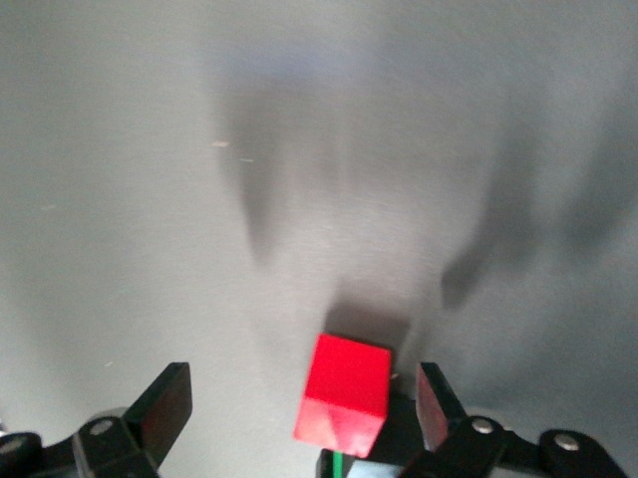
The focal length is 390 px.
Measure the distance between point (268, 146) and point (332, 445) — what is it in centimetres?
12.6

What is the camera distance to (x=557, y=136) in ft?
0.418

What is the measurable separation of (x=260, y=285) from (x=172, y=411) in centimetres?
6.9

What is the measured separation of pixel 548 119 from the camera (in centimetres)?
12.6

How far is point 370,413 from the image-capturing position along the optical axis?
0.493ft

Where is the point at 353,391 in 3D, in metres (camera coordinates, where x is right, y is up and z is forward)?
(0.013, -0.062, 0.158)

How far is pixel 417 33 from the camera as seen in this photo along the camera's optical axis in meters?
0.122

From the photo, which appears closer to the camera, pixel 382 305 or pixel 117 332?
pixel 382 305

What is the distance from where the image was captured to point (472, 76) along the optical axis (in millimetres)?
125

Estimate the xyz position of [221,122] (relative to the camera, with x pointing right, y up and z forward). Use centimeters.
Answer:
(-3.9, 4.6, 15.1)

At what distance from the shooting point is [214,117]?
5.93 inches

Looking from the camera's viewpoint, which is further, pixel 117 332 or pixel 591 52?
pixel 117 332

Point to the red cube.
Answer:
(344, 399)

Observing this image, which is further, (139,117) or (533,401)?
(533,401)

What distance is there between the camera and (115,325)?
0.736 ft

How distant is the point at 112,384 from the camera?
0.831ft

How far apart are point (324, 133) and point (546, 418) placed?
0.172m

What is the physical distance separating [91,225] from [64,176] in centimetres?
2.6
